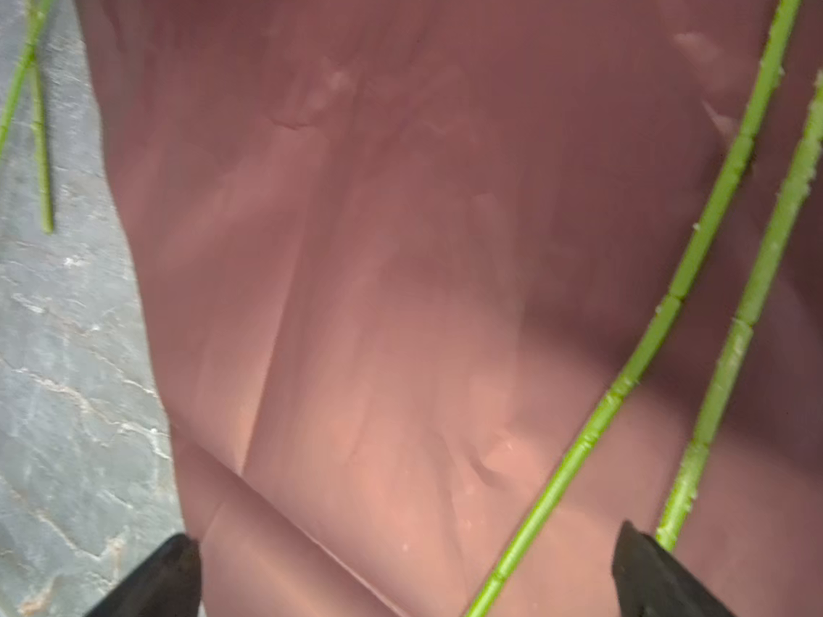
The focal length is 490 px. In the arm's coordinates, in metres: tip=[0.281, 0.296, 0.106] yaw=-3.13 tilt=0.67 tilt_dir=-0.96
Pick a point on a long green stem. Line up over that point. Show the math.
Long green stem: at (769, 70)
Going straight down, the gripper lands at: (503, 448)
Error right in the image ≈ 0.084 m
Error up in the image ≈ 0.115 m
Image right, in the arm's axes = (cos(yaw), sin(yaw)) = (cos(-3.13), sin(-3.13)) = (-1.000, -0.012)
Image up, in the arm's axes = (-sin(yaw), cos(yaw)) = (0.012, -1.000)
Move = error right × image right + error up × image up = 0.084 × (-1.000, -0.012) + 0.115 × (0.012, -1.000) = (-0.083, -0.116) m
Goal = tip + move = (0.281, 0.296) + (-0.083, -0.116) = (0.198, 0.180) m
Length of the move = √((-0.083)² + (-0.116)²) = 0.143 m
Lined up already (within 0.02 m)? 0.143 ≥ 0.02, so no
